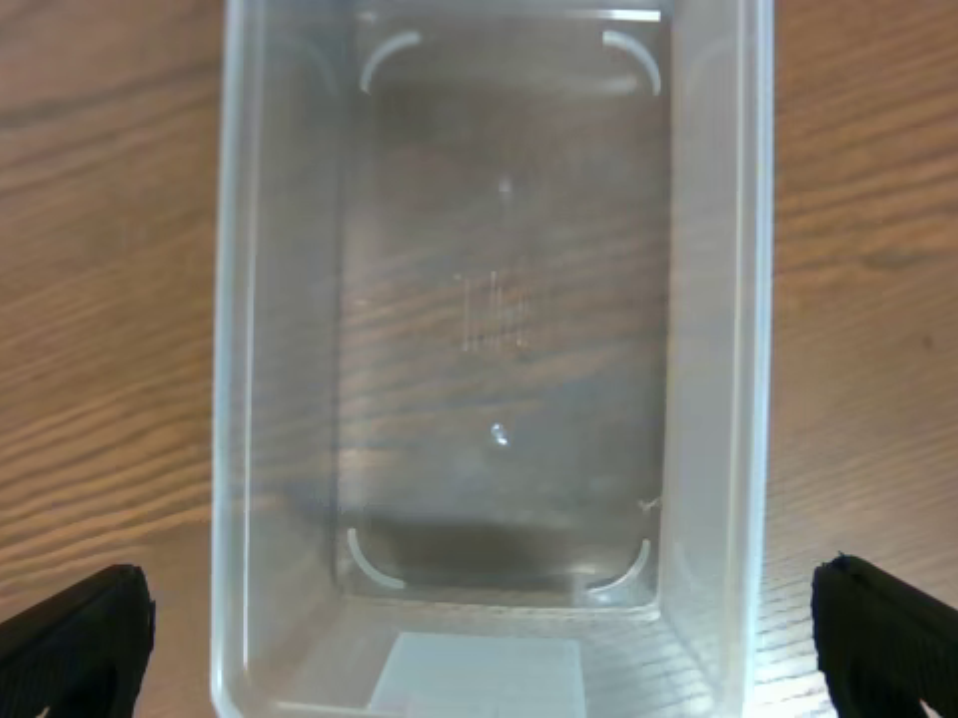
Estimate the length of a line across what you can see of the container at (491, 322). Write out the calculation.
True span ~ 18.9 cm
Opposite edges: (217, 355), (767, 361)
Span in the image = sqrt((767 - 217)**2 + (361 - 355)**2) = 550 px
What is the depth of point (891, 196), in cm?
30.8
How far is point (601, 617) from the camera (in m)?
0.315
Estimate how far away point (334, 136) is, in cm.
32.3
